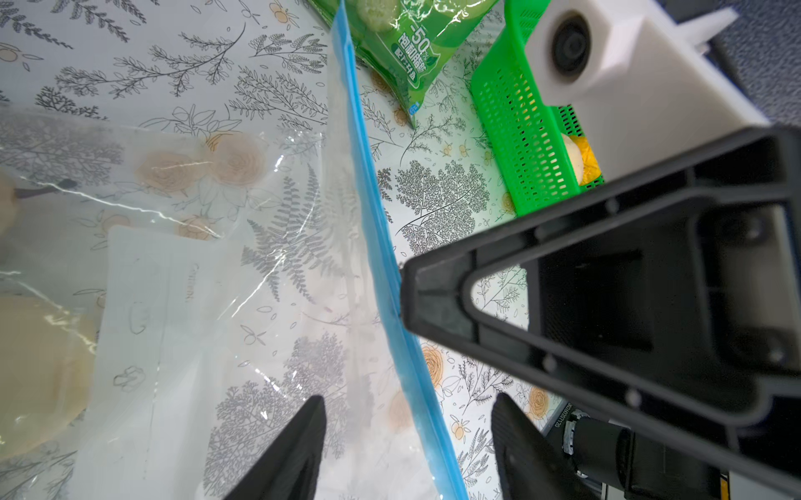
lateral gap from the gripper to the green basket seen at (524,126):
right by 5.5 inches
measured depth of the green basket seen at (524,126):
13.1 inches
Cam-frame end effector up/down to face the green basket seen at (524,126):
up
